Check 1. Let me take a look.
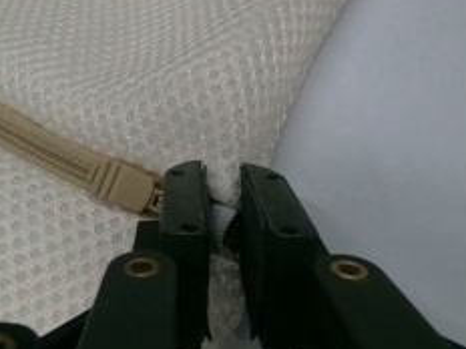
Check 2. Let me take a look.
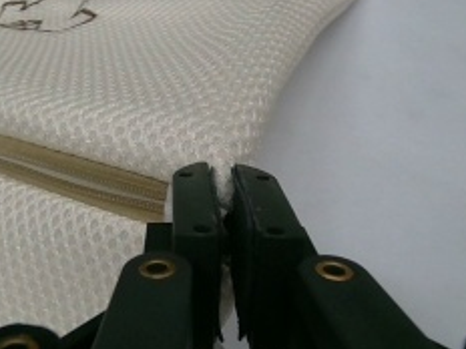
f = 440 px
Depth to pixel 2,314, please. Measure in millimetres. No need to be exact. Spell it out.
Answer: one hundred sixteen millimetres
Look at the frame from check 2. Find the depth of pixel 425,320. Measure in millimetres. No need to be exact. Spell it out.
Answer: one hundred forty-nine millimetres
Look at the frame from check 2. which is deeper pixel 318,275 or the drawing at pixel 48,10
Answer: the drawing at pixel 48,10
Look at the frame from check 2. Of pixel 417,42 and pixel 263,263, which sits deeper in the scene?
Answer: pixel 417,42
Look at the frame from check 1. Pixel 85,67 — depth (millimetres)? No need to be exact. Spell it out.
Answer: one hundred twenty-seven millimetres
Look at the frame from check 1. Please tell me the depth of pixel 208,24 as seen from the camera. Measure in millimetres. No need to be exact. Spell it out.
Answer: one hundred thirty-one millimetres
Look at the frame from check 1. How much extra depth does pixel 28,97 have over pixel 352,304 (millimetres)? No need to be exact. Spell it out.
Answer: fifty-six millimetres
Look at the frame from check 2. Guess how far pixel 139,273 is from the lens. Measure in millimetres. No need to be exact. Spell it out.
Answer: sixty-eight millimetres
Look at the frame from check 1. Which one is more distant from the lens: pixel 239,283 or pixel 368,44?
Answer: pixel 368,44
